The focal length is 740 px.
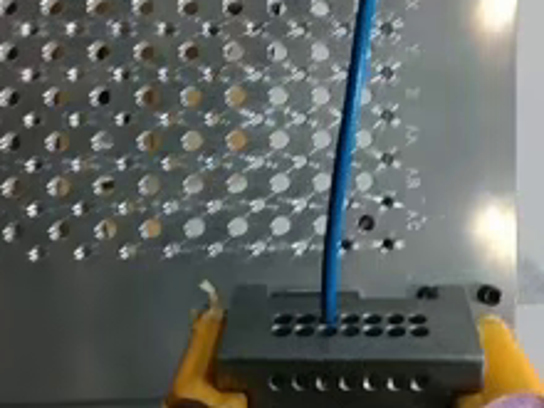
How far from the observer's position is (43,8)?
0.349 metres

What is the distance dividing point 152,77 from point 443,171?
141 mm

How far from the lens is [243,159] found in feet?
1.140

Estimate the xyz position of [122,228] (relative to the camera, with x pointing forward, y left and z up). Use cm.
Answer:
(34.9, 6.8, -1.2)

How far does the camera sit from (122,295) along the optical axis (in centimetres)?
34.9

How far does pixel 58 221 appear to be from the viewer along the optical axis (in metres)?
0.350

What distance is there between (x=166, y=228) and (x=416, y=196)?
0.117m

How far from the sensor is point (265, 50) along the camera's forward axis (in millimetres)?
346

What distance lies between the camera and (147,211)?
0.349 m

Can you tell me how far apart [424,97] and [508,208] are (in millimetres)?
66

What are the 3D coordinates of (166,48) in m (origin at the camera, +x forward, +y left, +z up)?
(0.347, 0.047, 0.071)

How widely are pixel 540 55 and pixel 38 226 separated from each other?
0.251 metres

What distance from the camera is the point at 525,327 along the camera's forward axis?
1.202ft

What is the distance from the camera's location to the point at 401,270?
0.347 metres

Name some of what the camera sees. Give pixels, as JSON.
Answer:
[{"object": "dark connector", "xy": [349, 342]}, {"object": "blue cable", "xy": [344, 161]}]
